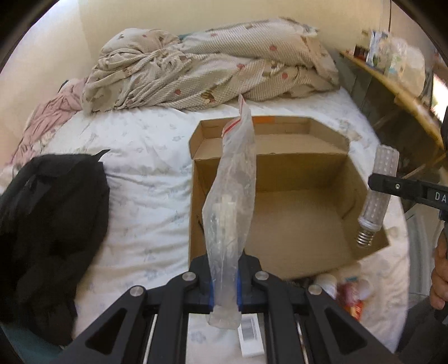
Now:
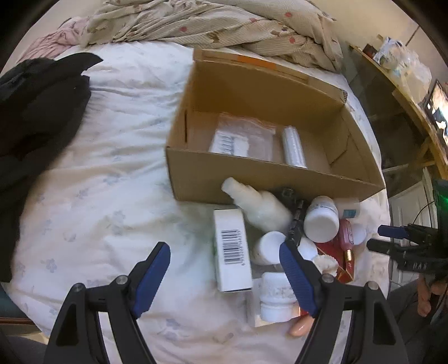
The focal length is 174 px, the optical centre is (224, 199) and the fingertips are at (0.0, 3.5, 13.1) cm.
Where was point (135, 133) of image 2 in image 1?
[160, 233]
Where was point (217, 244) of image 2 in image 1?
[239, 332]
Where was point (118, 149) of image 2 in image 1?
[149, 249]
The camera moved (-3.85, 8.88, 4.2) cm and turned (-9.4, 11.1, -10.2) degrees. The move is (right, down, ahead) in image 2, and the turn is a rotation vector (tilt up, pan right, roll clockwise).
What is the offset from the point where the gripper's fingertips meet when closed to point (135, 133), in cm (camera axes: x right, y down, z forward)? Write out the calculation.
Match in image 1: (160, 233)
Lens distortion: too large to triangulate
Depth ≈ 23.7 cm
Right of the camera ≈ -14.3 cm
Down from the camera ≈ -10.4 cm
From the fingertips = (right, down, depth) - fingertips = (-14.3, -10.4, 23.7) - (0.0, 3.5, 13.1) = (-14.3, -13.9, 10.6) cm
If I closed now, would that point be between the fingertips? no
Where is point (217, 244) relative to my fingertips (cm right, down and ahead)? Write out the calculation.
Match in image 1: (239, 332)
Lens distortion: too large to triangulate
Depth ≈ 15.7 cm
Right of the camera ≈ -0.7 cm
Down from the camera ≈ 4.2 cm
From the fingertips = (right, down, depth) - fingertips = (-0.7, 4.2, 15.7) - (0.0, 3.5, 13.1) = (-0.7, 0.7, 2.6) cm
If I closed now, would that point be between the fingertips? no
